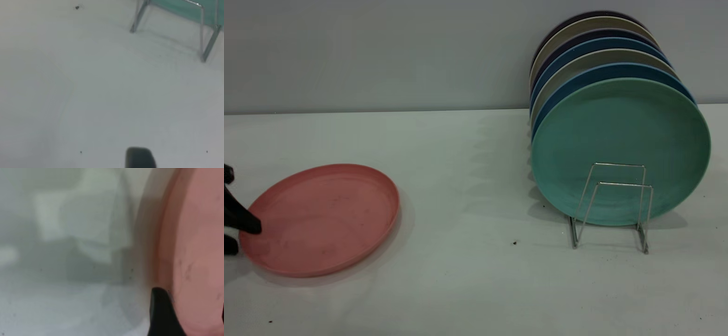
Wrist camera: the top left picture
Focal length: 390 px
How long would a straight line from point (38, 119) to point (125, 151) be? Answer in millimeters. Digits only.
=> 102
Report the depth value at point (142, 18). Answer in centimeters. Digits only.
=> 45.6
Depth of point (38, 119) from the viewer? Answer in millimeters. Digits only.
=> 428
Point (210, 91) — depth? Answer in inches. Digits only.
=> 16.5
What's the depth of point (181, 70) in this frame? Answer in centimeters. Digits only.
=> 43.0
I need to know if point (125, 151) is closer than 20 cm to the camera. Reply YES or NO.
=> NO
